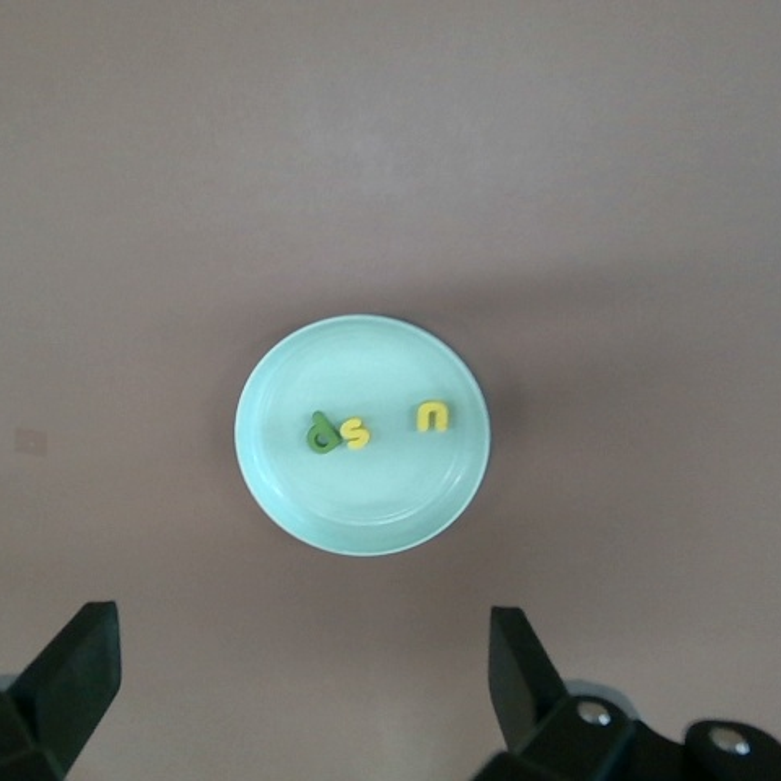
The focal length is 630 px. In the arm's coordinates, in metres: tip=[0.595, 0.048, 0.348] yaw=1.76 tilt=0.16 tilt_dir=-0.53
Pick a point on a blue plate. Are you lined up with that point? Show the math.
Blue plate: at (378, 497)
Spot straight below the gripper: (379, 366)
Offset right in the image ≈ -0.001 m
Offset up in the image ≈ -0.111 m
Image right, in the arm's axes = (cos(yaw), sin(yaw)) = (cos(1.76), sin(1.76)) = (-0.188, 0.982)
Image up, in the arm's axes = (-sin(yaw), cos(yaw)) = (-0.982, -0.188)
Move = offset right * image right + offset up * image up = -0.001 * (-0.188, 0.982) + (-0.111) * (-0.982, -0.188) = (0.109, 0.020) m
Target = tip + move = (0.595, 0.048) + (0.109, 0.020) = (0.704, 0.068) m
Length of the move = sqrt(0.109^2 + 0.020^2) = 0.111 m
Lined up (within 0.02 m)? 0.111 >= 0.02, so no
